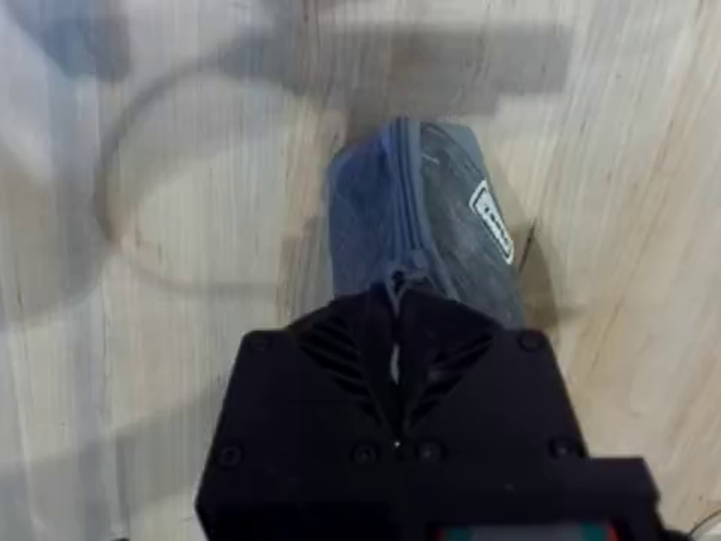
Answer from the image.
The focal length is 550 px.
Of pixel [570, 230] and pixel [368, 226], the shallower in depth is pixel [368, 226].
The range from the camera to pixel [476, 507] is 11 cm.
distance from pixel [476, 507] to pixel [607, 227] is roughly 23 cm
